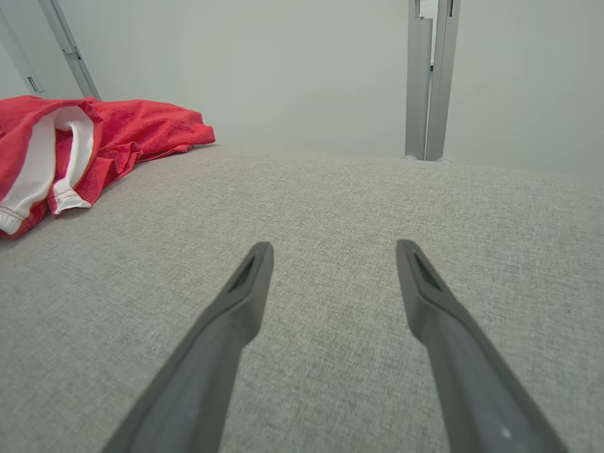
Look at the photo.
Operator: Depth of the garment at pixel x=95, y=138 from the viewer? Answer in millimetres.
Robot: I'd estimate 328 millimetres.
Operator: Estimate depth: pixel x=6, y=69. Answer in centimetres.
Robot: Roughly 67.6 centimetres from the viewpoint.
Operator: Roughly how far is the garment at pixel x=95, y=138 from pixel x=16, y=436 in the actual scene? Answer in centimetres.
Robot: I get 28.4 centimetres.
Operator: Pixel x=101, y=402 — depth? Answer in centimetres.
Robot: That's 13.1 centimetres.
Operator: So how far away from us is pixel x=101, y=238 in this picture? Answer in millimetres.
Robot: 238 millimetres, roughly.
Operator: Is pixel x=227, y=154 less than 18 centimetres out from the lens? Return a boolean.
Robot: false
